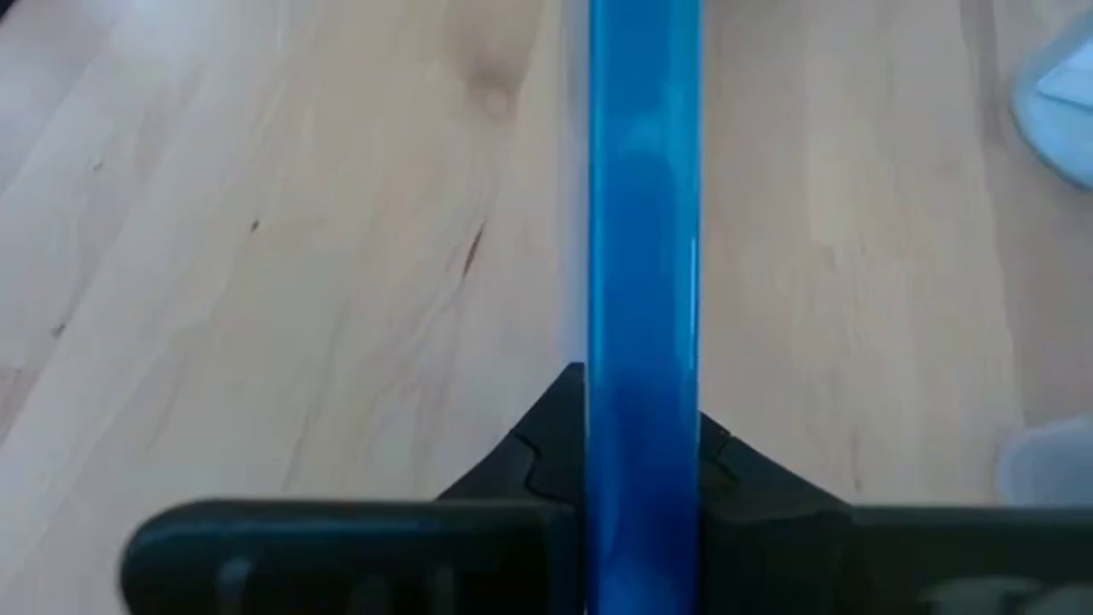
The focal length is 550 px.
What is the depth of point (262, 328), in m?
0.189
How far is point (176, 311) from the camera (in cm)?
18.7
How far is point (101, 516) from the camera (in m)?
0.164
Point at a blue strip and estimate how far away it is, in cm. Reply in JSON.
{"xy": [646, 41], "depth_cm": 5.3}
